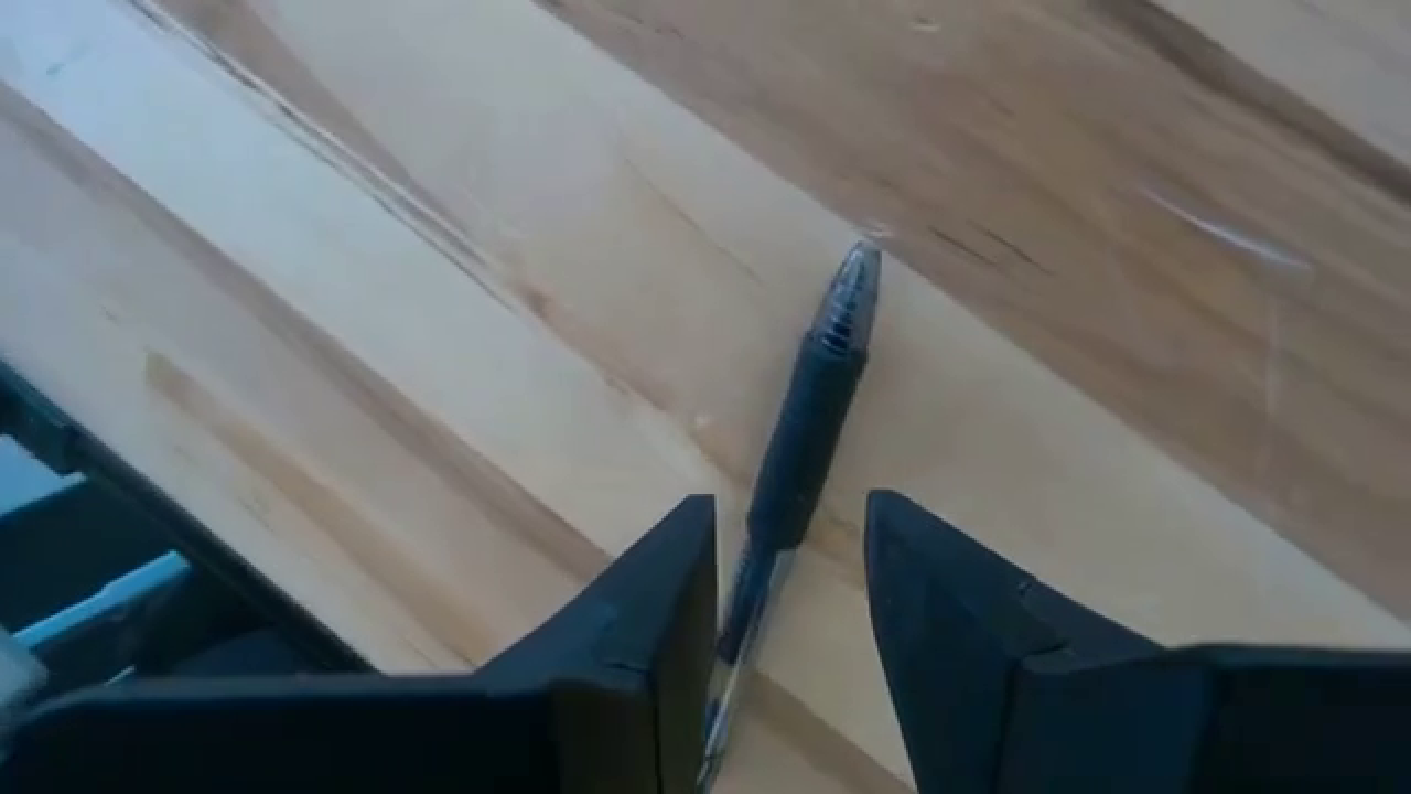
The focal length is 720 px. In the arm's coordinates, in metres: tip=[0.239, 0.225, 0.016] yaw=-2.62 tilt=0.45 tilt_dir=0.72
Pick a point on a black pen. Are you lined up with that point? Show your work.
Black pen: at (799, 451)
Going straight down, the gripper lands at: (826, 470)
Error right in the picture ≈ -0.004 m
Error up in the picture ≈ 0.002 m
Picture right, in the arm's axes = (cos(yaw), sin(yaw)) = (cos(-2.62), sin(-2.62)) = (-0.867, -0.498)
Picture up, in the arm's axes = (-sin(yaw), cos(yaw)) = (0.498, -0.867)
Move = error right × picture right + error up × picture up = -0.004 × (-0.867, -0.498) + 0.002 × (0.498, -0.867) = (0.004, 0.000) m
Target = tip + move = (0.239, 0.225) + (0.004, 0.000) = (0.243, 0.225) m
Length of the move = √(0.004² + 0.000²) = 0.004 m
Lined up (within 0.02 m)? 0.004 < 0.02, so yes
